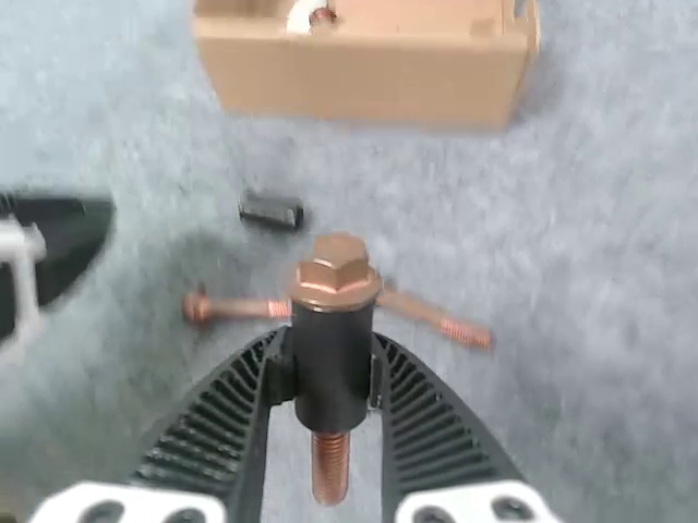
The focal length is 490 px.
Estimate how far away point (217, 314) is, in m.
0.26
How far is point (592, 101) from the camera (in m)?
0.32
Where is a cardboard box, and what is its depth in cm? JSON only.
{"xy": [430, 62], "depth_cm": 27.0}
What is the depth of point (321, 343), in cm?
10.8
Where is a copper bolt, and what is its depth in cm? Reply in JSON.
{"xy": [331, 447], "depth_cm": 12.9}
